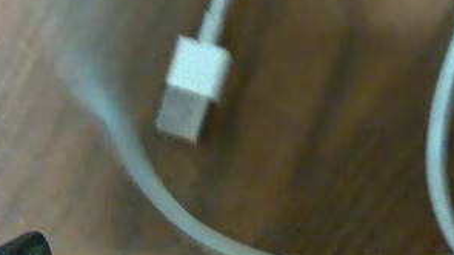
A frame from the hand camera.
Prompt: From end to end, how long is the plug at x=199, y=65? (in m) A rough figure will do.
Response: 0.03 m

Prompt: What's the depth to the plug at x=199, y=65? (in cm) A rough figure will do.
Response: 13 cm

